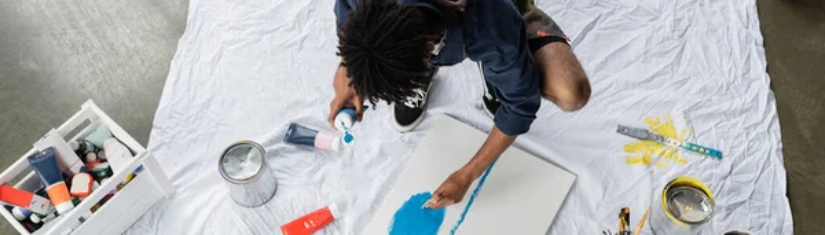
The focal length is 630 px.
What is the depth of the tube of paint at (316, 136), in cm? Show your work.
Endpoints: (286, 132), (342, 144)
Physical size ~ 14.2 cm
Size in pixels = sqrt((342 - 286)**2 + (144 - 132)**2) = 57 px
Distance = focal length * physical size / size in pixels = 630 * 14.2 / 57 = 156.9 cm
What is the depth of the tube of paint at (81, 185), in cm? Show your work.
Endpoints: (70, 185), (95, 185)
Physical size ~ 5.2 cm
Size in pixels = 95 - 70 = 25 px
Distance = focal length * physical size / size in pixels = 630 * 5.2 / 25 = 131.0 cm
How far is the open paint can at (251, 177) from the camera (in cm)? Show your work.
Endpoints: (234, 142), (260, 206)
Physical size ~ 14.8 cm
Size in pixels = sqrt((260 - 234)**2 + (206 - 142)**2) = 69 px
Distance = focal length * physical size / size in pixels = 630 * 14.8 / 69 = 135.1 cm
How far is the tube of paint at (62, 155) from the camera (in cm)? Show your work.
Endpoints: (44, 135), (76, 174)
Physical size ~ 10.3 cm
Size in pixels = sqrt((76 - 44)**2 + (174 - 135)**2) = 50 px
Distance = focal length * physical size / size in pixels = 630 * 10.3 / 50 = 129.8 cm
